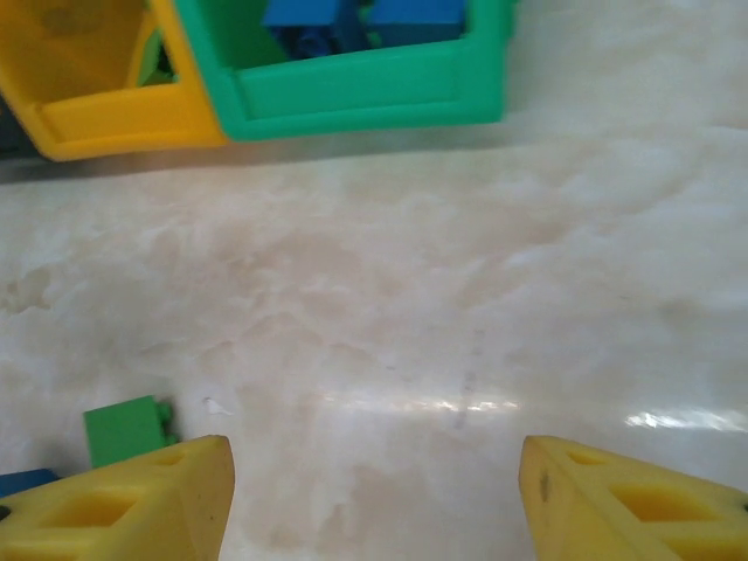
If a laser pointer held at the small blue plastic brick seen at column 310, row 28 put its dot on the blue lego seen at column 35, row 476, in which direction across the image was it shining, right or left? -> Left.
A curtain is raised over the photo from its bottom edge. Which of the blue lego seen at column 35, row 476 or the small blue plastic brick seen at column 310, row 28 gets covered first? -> The blue lego.
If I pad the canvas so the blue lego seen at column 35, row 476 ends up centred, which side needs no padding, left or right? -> Right.
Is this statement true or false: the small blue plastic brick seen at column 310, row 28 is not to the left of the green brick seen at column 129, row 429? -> True.
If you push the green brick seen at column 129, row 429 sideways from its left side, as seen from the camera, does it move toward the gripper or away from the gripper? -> Toward the gripper.
